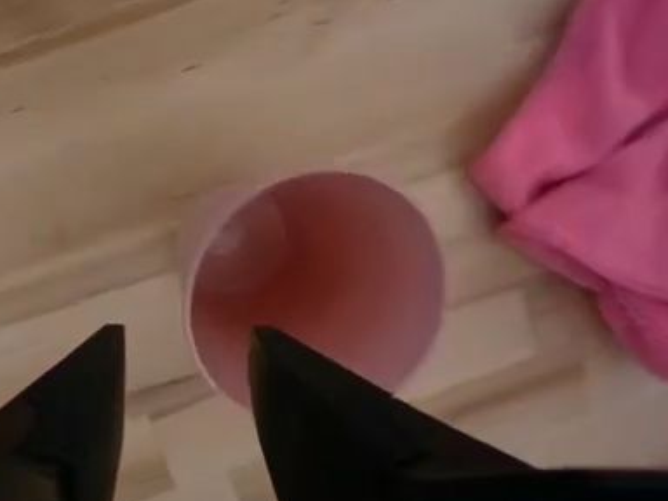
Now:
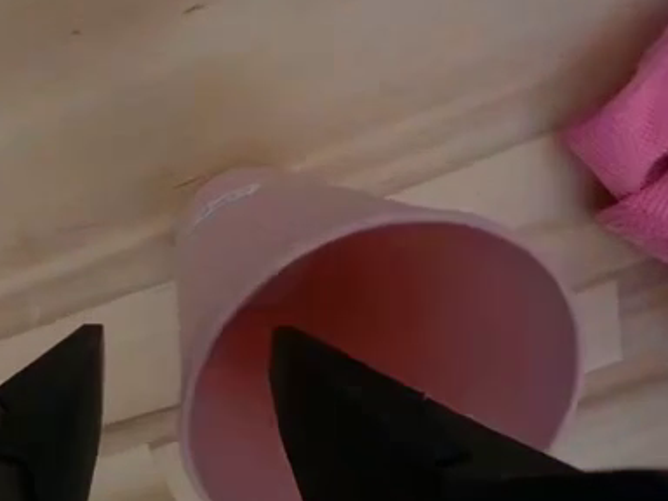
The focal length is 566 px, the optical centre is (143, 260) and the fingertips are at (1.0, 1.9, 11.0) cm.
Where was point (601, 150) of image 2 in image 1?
[493, 177]
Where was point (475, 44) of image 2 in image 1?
[395, 100]
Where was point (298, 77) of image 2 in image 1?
[267, 119]
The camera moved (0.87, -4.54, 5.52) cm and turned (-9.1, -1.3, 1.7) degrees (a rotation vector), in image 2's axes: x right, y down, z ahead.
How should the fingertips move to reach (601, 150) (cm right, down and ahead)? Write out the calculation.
Same point in image 1: (493, 177)
Lens distortion: small
Without the rotation = (493, 177) rotated by (9.1, 1.3, -1.7) degrees = (521, 69)
Parallax in y = 69 - 150 = -81 px
Pixels from centre = 69 - 260 = -191 px
Depth = (focal length · move down - pixels from centre · move ahead) / parallax = (566 · (-4.54) - (-191) · 5.52) / (-81) = (-2569.64 - (-1054.32)) / (-81) = -1515.32 / (-81) = 18.7 cm
Right of the camera ≈ 15.3 cm
Down from the camera ≈ -3.7 cm
Offset = (right, down, depth) - fingertips = (15.3, -3.7, 18.7) - (1.0, 1.9, 11.0) = (14.3, -5.6, 7.7) cm
Would the fingertips close on that exact spot? no
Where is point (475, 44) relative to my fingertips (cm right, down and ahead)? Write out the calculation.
Same point in image 1: (395, 100)
Lens distortion: small
Without the rotation = (395, 100) rotated by (9.1, 1.3, -1.7) degrees = (420, -13)
Parallax in y = -13 - 44 = -57 px
Pixels from centre = -13 - 260 = -273 px
Depth = (focal length · move down - pixels from centre · move ahead) / parallax = (566 · (-4.54) - (-273) · 5.52) / (-57) = (-2569.64 - (-1506.96)) / (-57) = -1062.68 / (-57) = 18.6 cm
Right of the camera ≈ 11.1 cm
Down from the camera ≈ -7.2 cm
Offset = (right, down, depth) - fingertips = (11.1, -7.2, 18.6) - (1.0, 1.9, 11.0) = (10.1, -9.1, 7.6) cm
Would the fingertips close on that exact spot? no
